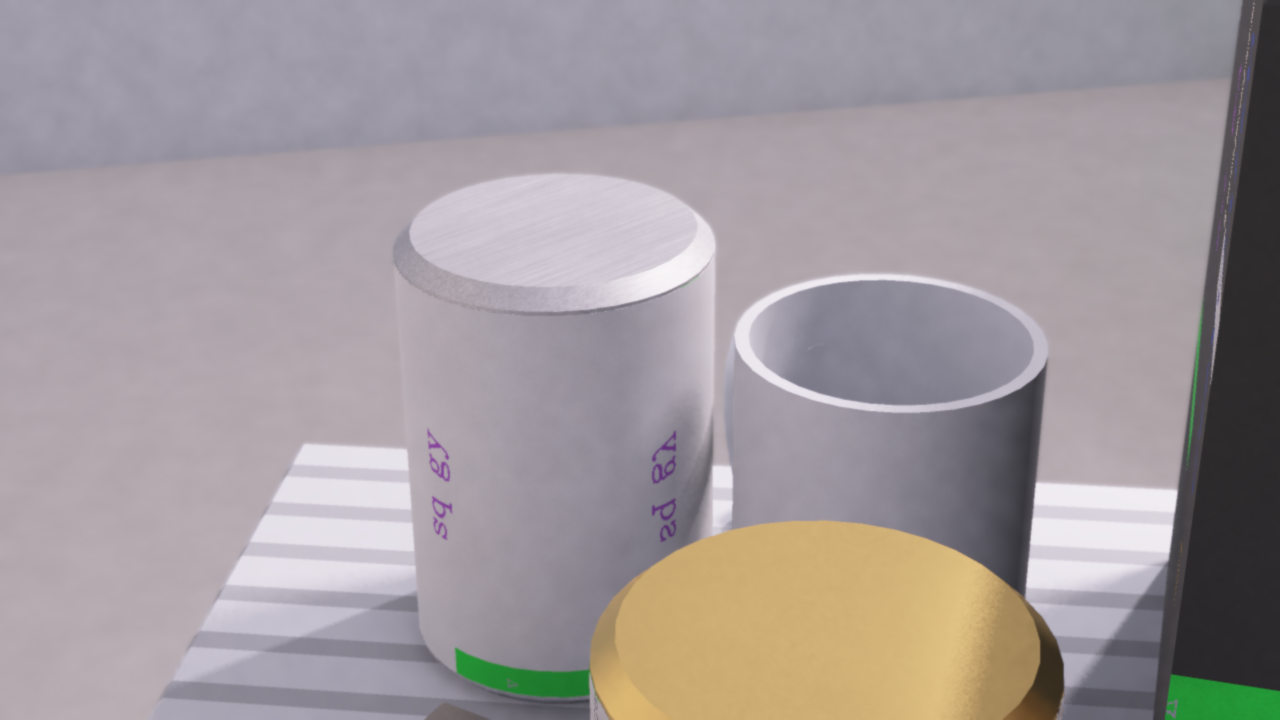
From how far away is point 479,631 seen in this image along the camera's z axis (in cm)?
46.6

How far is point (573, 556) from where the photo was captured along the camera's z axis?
1.480 ft

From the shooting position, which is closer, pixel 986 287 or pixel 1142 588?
pixel 1142 588

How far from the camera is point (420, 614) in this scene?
0.490 m

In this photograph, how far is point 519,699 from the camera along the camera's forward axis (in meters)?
0.474

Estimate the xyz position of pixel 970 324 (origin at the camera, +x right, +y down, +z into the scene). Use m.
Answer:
(0.075, -0.008, 0.451)

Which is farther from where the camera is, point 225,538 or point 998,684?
point 225,538

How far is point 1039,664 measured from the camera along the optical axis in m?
0.301

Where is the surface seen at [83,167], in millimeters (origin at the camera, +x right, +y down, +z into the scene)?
(-931, -322, 3314)

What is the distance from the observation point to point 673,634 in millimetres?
309

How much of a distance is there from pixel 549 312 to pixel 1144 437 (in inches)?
84.34

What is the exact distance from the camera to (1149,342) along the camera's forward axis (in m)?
2.698

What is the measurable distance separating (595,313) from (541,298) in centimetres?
1.2

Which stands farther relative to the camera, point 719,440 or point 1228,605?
point 719,440

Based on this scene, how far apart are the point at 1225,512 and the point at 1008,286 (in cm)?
257.5

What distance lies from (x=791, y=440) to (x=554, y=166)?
291.8 centimetres

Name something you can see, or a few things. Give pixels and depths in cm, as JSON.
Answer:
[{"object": "can", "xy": [550, 414], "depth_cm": 43.4}]

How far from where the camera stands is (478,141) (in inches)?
134.35
